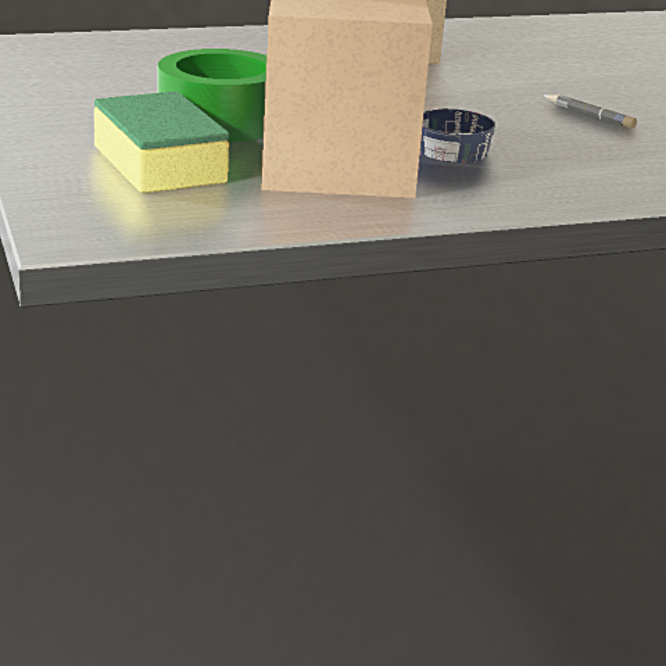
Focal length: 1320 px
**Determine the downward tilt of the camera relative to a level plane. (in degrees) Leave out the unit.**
27

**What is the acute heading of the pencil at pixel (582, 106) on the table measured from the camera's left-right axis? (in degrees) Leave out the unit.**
46

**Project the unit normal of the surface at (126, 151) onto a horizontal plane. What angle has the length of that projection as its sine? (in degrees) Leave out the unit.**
89

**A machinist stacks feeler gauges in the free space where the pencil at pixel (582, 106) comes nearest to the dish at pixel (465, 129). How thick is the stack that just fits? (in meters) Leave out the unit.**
0.137

